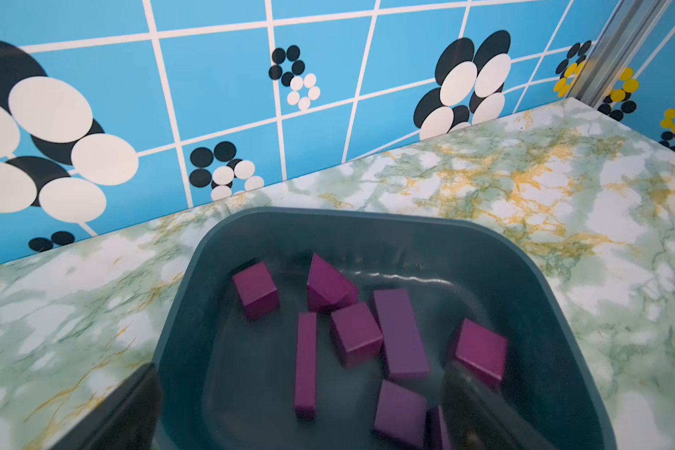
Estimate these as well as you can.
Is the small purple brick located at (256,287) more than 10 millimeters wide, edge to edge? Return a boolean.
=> True
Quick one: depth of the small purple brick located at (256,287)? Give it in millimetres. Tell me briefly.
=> Roughly 245 millimeters.
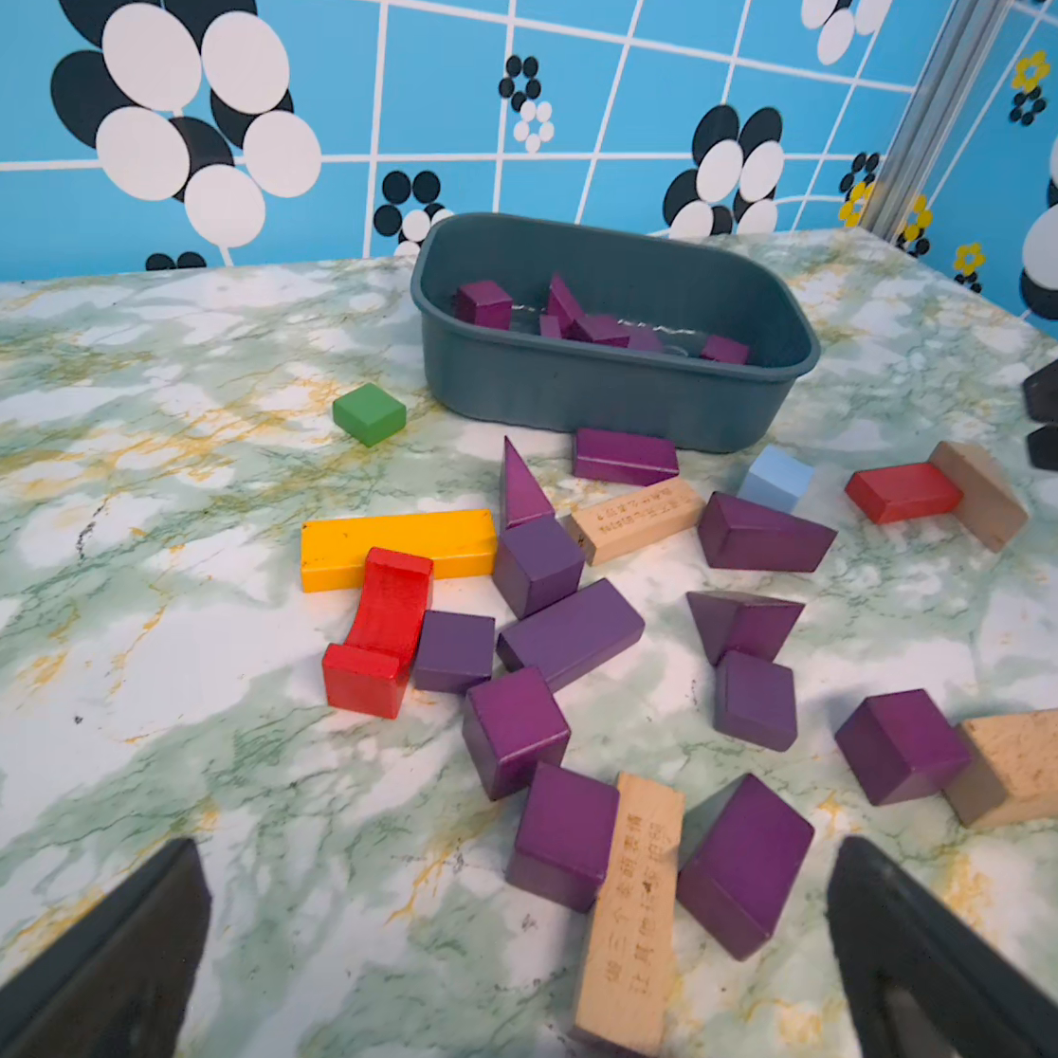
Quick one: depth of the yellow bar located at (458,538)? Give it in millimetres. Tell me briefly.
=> Roughly 306 millimeters.
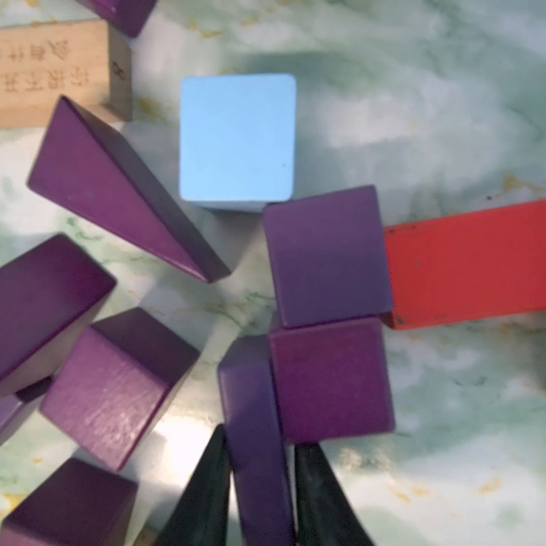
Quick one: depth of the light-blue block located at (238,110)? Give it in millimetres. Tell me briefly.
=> Roughly 80 millimeters.
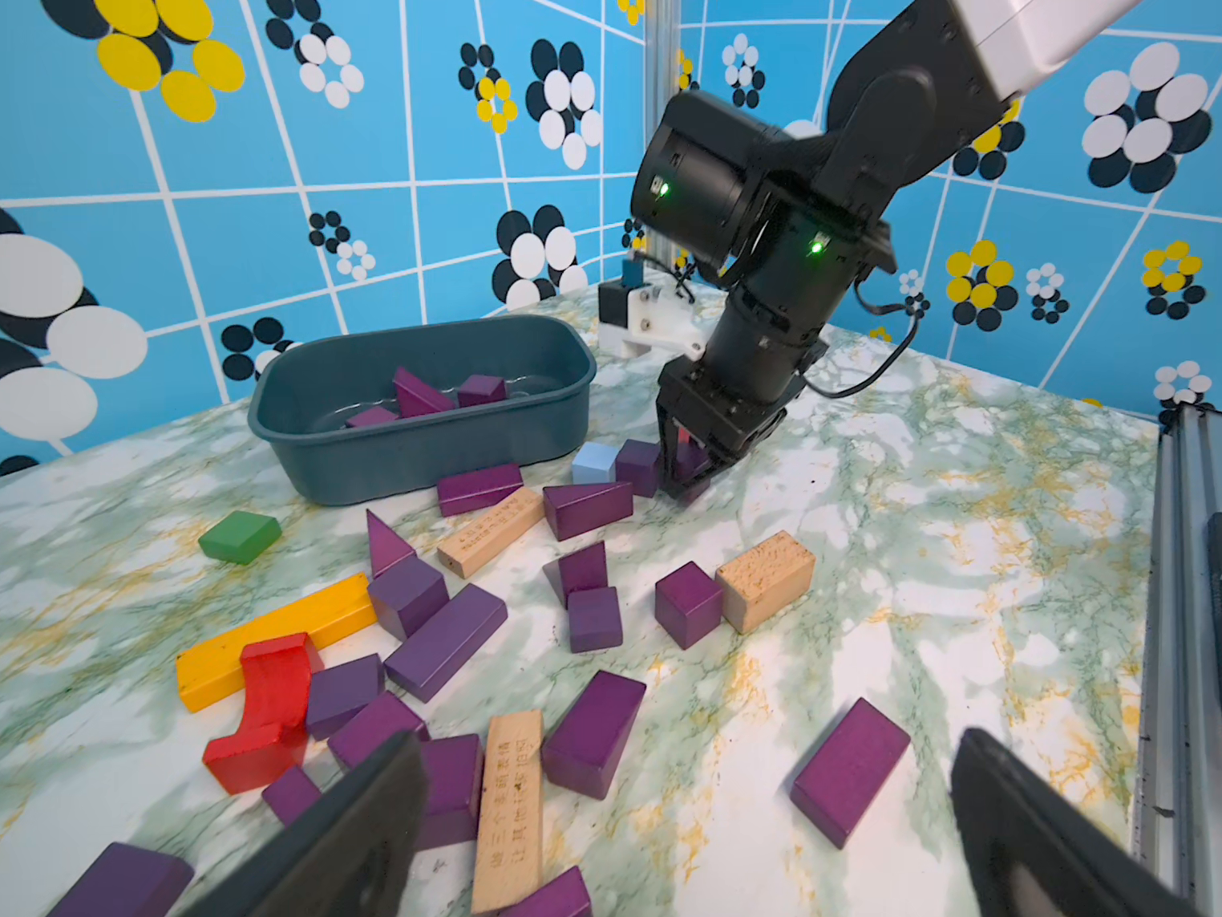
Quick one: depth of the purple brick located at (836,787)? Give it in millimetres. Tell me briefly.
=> Roughly 244 millimeters.
